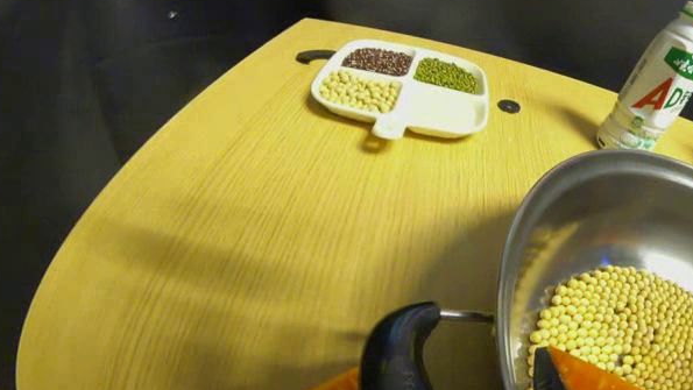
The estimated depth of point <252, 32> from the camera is 50 centimeters.
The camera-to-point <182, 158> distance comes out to 24 centimeters.
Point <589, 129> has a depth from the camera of 34 centimeters.
